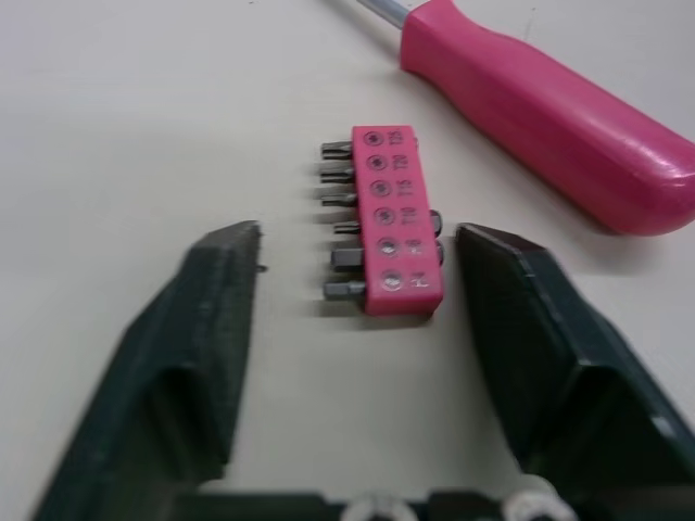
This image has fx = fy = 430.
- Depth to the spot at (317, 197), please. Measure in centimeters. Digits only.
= 10.6
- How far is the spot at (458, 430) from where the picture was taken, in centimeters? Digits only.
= 8.3
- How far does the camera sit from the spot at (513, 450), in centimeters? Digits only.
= 7.2
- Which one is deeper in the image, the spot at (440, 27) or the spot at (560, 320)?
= spot at (440, 27)
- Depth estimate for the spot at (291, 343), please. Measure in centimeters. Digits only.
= 9.1
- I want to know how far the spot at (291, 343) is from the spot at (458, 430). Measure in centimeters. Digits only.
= 3.8
